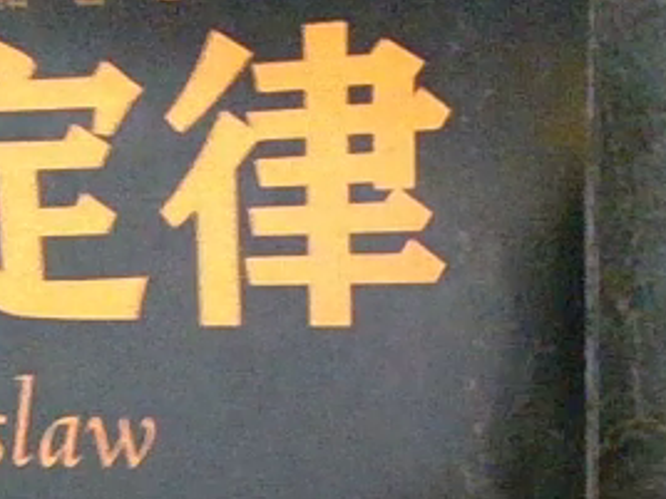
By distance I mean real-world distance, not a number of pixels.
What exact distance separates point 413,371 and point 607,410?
0.019 metres

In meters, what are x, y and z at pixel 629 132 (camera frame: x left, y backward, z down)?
(-0.028, -0.091, -0.011)

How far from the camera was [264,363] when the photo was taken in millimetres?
97

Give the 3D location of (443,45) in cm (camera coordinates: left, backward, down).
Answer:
(-1.1, -9.3, -1.9)

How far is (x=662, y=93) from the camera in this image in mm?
88

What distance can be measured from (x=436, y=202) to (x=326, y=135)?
0.012 m

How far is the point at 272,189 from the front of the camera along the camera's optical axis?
0.097 meters

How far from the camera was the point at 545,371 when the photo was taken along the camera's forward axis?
9.0cm

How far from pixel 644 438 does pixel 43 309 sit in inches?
2.43

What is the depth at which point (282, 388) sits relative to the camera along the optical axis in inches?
3.80

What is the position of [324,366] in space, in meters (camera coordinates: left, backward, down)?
(0.001, -0.095, 0.012)

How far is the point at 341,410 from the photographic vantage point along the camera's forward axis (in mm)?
95

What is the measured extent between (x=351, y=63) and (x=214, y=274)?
0.024 metres

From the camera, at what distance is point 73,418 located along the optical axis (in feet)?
0.335

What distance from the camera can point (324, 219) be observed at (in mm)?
96

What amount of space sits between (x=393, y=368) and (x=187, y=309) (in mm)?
22

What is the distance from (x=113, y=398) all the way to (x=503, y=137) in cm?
4.7

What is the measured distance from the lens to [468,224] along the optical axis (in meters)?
0.092
